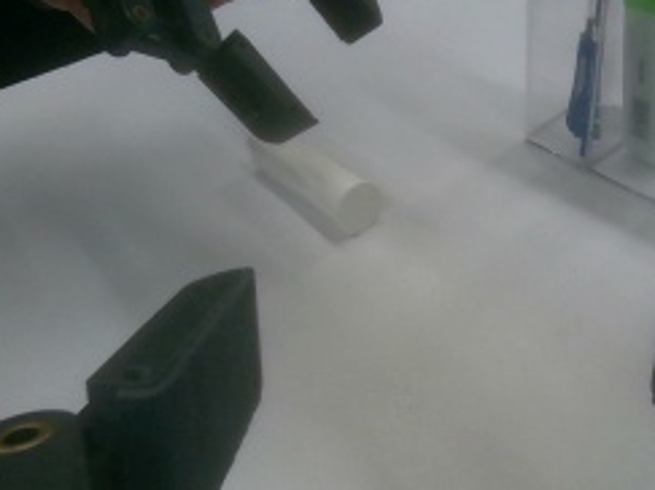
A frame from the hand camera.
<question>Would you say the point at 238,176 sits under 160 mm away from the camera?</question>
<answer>no</answer>
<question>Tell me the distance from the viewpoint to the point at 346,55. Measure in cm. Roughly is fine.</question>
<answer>41</answer>
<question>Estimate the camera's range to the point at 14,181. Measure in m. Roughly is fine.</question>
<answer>0.37</answer>
